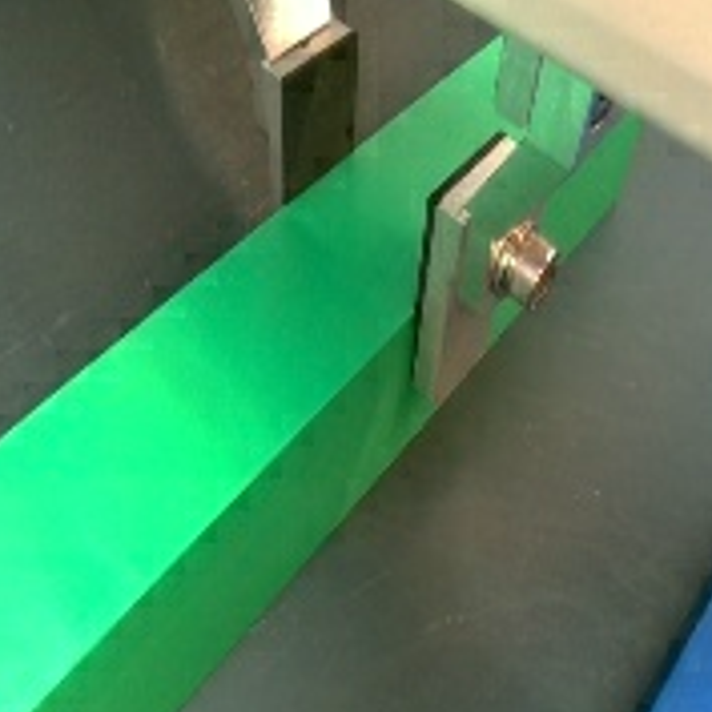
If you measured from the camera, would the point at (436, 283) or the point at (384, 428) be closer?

the point at (436, 283)

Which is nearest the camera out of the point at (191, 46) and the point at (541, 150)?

the point at (541, 150)

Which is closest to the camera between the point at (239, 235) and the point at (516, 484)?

the point at (516, 484)

